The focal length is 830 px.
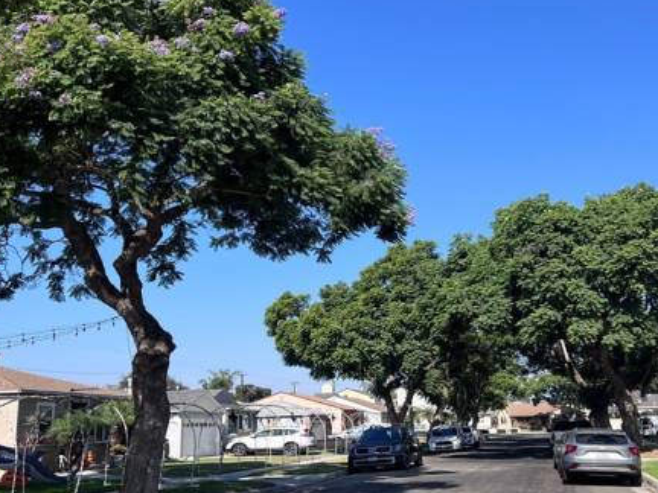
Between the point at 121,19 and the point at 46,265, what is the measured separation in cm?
900

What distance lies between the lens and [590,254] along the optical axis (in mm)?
32818

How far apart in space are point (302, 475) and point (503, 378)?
51.0 meters

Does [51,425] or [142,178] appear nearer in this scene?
[142,178]

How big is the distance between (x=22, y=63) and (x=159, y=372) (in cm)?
843

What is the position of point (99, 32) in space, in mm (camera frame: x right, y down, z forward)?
(-3956, -3725, 15053)

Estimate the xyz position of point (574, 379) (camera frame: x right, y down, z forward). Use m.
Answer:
(12.44, 6.75, 40.72)

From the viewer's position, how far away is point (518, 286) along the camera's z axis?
3534 cm

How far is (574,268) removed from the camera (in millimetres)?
33056

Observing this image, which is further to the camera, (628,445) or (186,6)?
(628,445)

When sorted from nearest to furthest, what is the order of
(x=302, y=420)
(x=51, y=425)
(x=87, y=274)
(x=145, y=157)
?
1. (x=145, y=157)
2. (x=87, y=274)
3. (x=51, y=425)
4. (x=302, y=420)

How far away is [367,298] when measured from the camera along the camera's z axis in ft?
151

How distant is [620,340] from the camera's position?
31309 millimetres

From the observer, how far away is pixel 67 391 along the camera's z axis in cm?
3499

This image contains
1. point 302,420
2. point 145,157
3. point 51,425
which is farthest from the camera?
point 302,420

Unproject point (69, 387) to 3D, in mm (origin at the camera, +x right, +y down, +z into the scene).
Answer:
(-11757, 6458, 39194)

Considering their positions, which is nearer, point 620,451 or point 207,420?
point 620,451

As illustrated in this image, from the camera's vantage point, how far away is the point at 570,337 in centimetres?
3250

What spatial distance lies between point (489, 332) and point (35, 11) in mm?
24918

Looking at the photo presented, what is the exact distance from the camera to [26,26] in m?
14.5

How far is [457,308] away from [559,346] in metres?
6.36

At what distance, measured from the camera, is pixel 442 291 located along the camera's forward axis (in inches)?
1593

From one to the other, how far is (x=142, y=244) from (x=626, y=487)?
13.5 m
